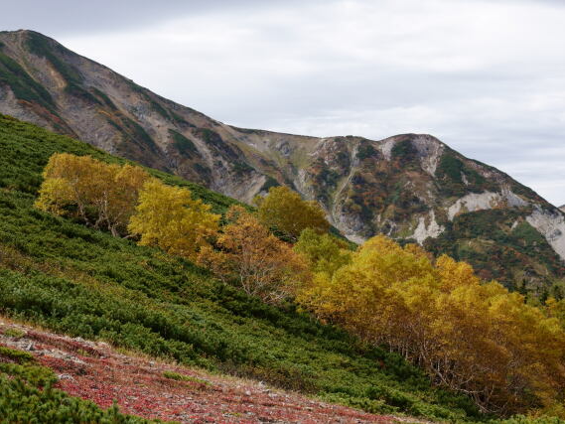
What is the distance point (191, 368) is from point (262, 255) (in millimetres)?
26726

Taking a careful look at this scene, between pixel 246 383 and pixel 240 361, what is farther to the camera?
pixel 240 361

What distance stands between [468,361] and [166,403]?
130 ft

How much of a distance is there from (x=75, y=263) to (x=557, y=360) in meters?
52.2

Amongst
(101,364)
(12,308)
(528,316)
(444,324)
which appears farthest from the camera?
(528,316)

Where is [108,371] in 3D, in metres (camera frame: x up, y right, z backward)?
(-4.79, -5.21, -12.64)

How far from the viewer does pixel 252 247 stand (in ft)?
147

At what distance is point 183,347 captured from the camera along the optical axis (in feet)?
69.7

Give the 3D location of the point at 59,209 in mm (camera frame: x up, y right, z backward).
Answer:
(341, -26543, -49934)

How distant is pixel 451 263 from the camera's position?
69.5 meters

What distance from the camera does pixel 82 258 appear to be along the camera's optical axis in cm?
3311

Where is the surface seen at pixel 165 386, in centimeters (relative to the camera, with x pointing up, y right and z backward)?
(-543, -364, -1315)

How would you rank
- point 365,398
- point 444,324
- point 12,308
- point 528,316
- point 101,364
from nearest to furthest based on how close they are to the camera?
point 101,364, point 12,308, point 365,398, point 444,324, point 528,316

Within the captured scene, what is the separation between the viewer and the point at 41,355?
469 inches

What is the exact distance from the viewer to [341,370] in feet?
98.7

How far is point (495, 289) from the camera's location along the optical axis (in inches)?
2529

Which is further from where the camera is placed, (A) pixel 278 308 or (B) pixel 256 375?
(A) pixel 278 308

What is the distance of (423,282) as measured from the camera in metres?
49.3

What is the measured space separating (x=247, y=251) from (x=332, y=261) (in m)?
14.7

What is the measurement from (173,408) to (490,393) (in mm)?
45722

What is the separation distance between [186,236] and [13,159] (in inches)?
1270

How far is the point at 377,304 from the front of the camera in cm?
4269

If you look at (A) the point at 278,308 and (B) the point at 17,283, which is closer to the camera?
(B) the point at 17,283
